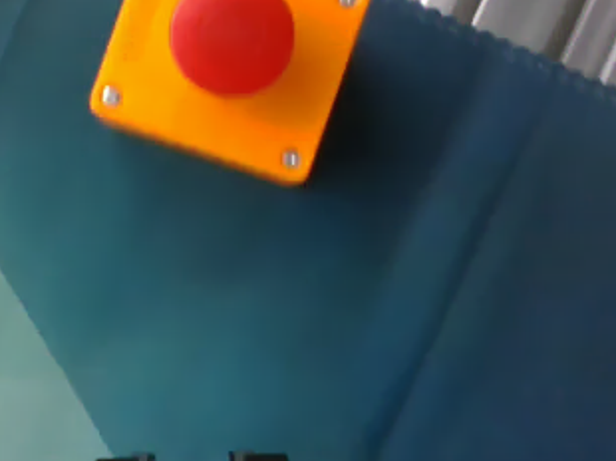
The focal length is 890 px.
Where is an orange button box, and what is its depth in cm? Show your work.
Location: (229, 46)
Edge pixels: (121, 12), (335, 86)
Size in pixels = sqrt((335 - 121)^2 + (86 - 12)^2) = 226 px
Physical size: about 7.6 cm
Distance = focal length * physical size / size in pixels = 890 * 7.6 / 226 = 29.9 cm
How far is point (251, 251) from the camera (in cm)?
36.3
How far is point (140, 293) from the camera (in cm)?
36.2
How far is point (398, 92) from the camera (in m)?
0.364
